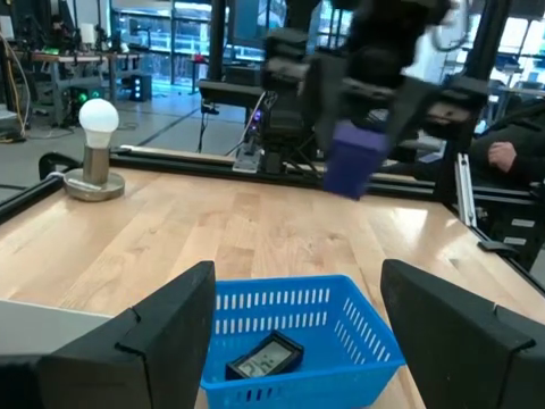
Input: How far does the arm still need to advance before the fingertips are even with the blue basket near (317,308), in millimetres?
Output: 205 millimetres
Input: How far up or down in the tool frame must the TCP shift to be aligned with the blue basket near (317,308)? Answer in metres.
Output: Down by 0.157 metres
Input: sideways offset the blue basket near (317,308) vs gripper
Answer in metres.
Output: Right by 0.042 metres
